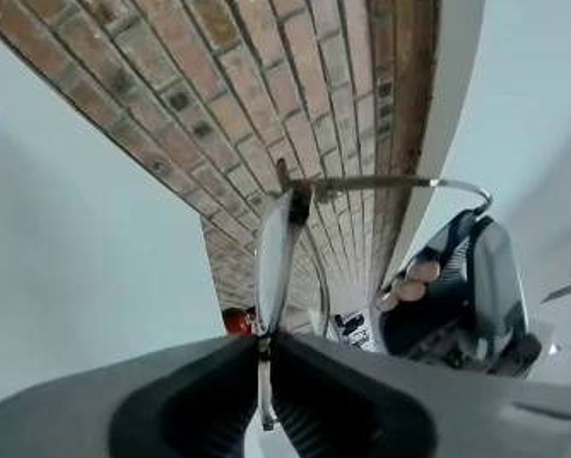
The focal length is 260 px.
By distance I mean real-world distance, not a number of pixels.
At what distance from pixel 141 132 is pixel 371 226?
1.082 metres

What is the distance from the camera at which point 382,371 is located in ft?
0.240

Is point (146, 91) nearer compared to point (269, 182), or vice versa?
point (146, 91)

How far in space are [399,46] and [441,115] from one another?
0.208m

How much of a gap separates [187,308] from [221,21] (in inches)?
19.61

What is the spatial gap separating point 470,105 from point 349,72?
0.936 ft

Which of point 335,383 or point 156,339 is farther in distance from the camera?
point 156,339

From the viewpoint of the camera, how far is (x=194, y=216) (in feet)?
2.114

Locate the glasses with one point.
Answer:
(390, 182)

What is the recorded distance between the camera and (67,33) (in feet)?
0.746

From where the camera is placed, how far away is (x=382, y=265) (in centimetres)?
198.6

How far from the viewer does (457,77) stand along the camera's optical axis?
441mm

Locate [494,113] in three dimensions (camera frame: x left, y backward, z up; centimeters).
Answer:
(-55.2, -53.8, 29.1)

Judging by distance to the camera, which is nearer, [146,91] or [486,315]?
[486,315]

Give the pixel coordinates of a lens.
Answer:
(274, 260)

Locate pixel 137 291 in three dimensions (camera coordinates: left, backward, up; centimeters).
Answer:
(22.3, -35.3, -9.8)

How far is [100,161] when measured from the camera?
359mm

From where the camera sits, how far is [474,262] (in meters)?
0.146

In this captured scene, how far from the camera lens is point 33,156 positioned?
0.231m
